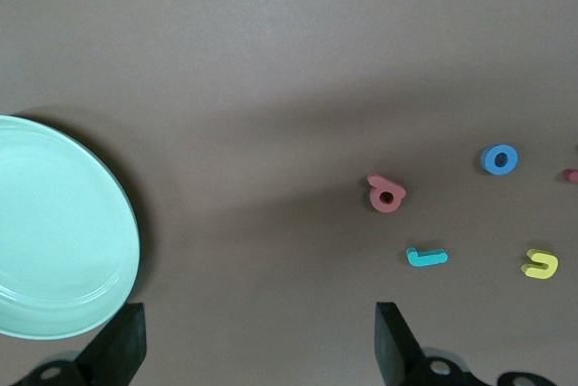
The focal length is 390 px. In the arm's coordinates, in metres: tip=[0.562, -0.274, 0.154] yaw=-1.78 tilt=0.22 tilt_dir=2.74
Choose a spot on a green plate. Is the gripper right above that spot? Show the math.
Green plate: pixel (41, 231)
Going straight down, the gripper lands at: (281, 180)
Error right in the image: about -0.206 m
Error up in the image: about -0.043 m
Image right, in the arm's axes = (cos(yaw), sin(yaw)) = (cos(-1.78), sin(-1.78)) = (-0.208, -0.978)
Image up, in the arm's axes = (-sin(yaw), cos(yaw)) = (0.978, -0.208)
Move = error right * image right + error up * image up = -0.206 * (-0.208, -0.978) + (-0.043) * (0.978, -0.208) = (0.001, 0.210) m
Target = tip + move = (0.562, -0.274) + (0.001, 0.210) = (0.563, -0.064) m
Distance to move = sqrt(0.001^2 + 0.210^2) = 0.210 m
Lined up (within 0.02 m)? 0.210 >= 0.02, so no
